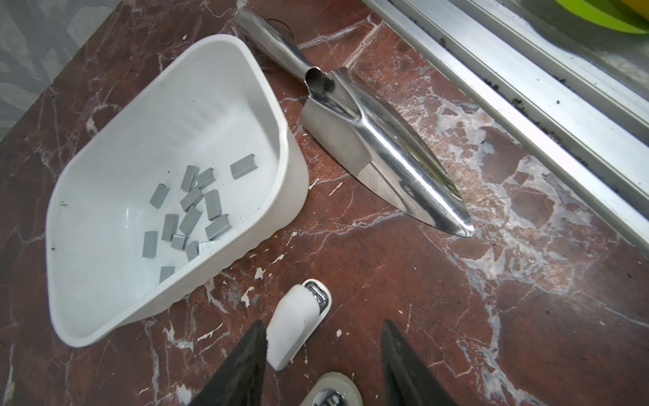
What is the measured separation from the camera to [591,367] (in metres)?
0.13

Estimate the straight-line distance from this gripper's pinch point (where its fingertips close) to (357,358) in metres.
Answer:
0.10

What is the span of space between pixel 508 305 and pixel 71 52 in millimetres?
784

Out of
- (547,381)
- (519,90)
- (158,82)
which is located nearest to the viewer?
(547,381)

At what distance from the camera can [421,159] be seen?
0.17 meters

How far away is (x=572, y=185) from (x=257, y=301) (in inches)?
9.58

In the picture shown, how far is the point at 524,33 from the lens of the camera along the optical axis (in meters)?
0.17

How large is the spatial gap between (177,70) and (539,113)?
0.28 metres

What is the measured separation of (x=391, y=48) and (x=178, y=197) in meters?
0.26

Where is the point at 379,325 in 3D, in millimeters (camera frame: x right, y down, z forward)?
(41, 84, 166)

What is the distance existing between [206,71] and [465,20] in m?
0.23

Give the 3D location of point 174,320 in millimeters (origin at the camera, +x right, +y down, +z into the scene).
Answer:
(-148, 110, 226)

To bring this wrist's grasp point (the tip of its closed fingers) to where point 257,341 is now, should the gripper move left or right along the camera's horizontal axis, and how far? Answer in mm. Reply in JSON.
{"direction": "left", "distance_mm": 23}

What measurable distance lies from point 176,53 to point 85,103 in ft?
0.64

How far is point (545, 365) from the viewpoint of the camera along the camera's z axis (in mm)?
133

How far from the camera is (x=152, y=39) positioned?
0.34m

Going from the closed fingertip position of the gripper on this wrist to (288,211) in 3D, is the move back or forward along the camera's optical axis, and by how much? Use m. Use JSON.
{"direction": "forward", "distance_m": 0.078}

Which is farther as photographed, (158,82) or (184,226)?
(184,226)

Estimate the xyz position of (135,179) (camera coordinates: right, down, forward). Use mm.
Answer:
(-213, -24, 258)

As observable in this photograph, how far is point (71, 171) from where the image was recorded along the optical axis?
222 mm

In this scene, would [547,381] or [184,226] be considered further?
[184,226]

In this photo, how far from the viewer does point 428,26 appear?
199mm

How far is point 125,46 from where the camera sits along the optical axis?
0.36 m

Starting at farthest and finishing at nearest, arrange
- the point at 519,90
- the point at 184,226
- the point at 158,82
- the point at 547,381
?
the point at 184,226 → the point at 158,82 → the point at 519,90 → the point at 547,381

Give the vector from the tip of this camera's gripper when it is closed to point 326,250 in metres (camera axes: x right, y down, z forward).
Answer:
(0.003, -0.013, 0.095)

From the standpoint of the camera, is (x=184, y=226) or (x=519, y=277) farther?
(x=184, y=226)

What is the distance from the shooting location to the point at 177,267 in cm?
23.3
